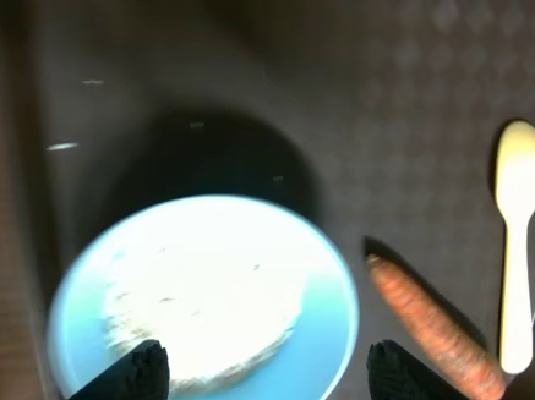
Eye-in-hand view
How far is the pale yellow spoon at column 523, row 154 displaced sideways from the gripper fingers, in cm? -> The horizontal offset in the image from the tool tip to the pale yellow spoon at column 523, row 154 is 13.6cm to the right.
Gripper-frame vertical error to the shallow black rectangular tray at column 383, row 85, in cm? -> The up/down move of the end effector in its own frame that lines it up with the shallow black rectangular tray at column 383, row 85 is 4.7cm up.
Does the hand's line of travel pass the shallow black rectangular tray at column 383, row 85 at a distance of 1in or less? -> no
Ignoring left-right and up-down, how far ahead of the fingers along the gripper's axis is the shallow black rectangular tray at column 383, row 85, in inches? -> Projected onto the approach axis, the distance from the fingertips to the shallow black rectangular tray at column 383, row 85 comes to 5.1in.
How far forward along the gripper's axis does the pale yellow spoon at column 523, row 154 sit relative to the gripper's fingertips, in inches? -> The approach depth from the fingertips to the pale yellow spoon at column 523, row 154 is about 5.2in.
